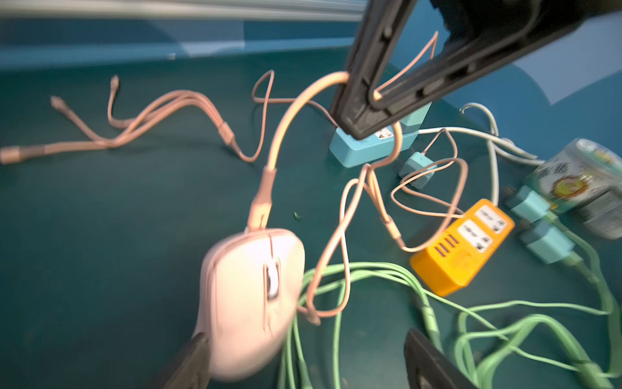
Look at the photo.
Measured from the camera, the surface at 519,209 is 33.5 centimeters away.
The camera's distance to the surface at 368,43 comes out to 7.4 centimeters.
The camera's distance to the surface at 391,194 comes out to 30.2 centimeters.
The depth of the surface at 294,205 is 25.7 centimeters.
